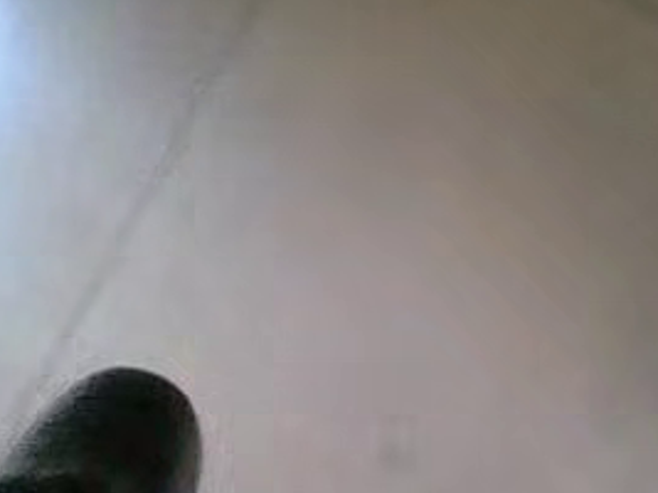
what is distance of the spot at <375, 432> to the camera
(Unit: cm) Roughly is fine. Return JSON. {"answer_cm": 61}
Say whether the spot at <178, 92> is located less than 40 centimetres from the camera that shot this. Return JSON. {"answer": false}
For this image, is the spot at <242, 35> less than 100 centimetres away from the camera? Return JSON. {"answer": true}
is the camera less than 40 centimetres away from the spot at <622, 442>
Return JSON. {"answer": false}
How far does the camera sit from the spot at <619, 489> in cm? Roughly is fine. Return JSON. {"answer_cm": 56}
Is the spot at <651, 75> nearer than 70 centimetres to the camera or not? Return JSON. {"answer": true}
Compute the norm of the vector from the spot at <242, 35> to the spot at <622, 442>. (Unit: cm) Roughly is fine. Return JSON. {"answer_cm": 34}
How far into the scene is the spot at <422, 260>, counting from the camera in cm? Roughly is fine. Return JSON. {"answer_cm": 60}
